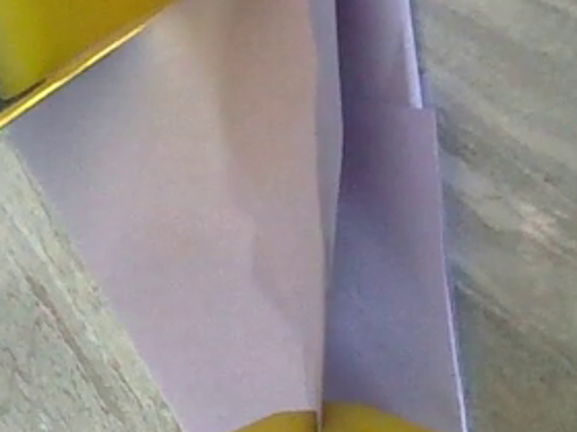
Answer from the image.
Query: How much extra depth does the point at (17, 145) have over the point at (344, 58)? (Unit: metres)
Result: 0.079 meters
Query: Farther one, the point at (487, 224) or the paper near (245, 201)?
Result: the paper near (245, 201)
Query: Determine the additional camera distance of the point at (65, 108) over the point at (439, 9). (Unit: metres)
Result: 0.066 meters
Query: The point at (466, 247) closer than 0.05 meters to the lens? (Y/N)
Result: N
Query: How far is the paper near (245, 201) to the point at (17, 145)? (Unit: metres)
Result: 0.079 meters
Query: what depth is the point at (344, 362) at
(Unit: metres)
Result: 0.105 meters
